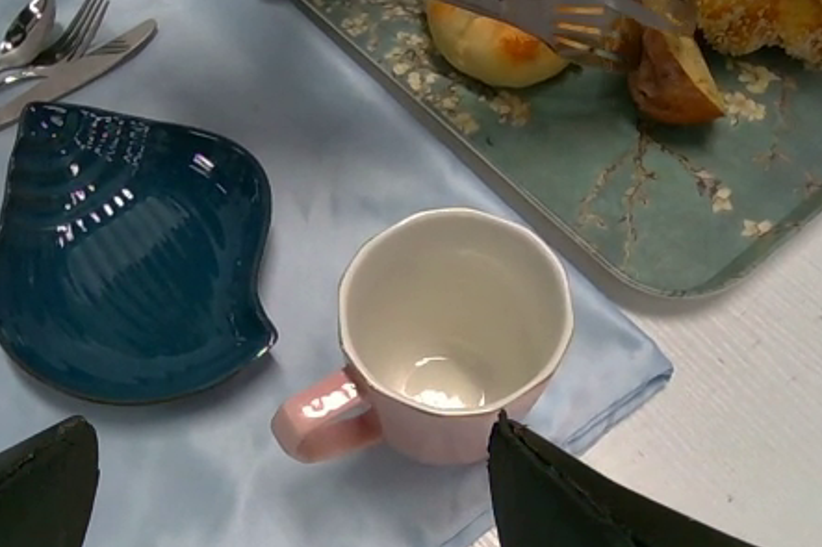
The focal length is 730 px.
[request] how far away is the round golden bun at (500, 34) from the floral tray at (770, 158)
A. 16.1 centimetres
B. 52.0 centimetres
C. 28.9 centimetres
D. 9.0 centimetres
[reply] A
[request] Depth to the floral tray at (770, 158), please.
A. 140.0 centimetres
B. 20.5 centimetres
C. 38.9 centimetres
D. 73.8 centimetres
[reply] C
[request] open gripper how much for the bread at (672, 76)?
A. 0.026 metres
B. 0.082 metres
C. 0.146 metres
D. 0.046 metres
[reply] D
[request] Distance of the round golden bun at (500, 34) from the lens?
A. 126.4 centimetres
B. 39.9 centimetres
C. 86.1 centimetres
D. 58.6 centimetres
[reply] B
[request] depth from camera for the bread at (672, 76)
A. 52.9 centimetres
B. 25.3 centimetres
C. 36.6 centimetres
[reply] C
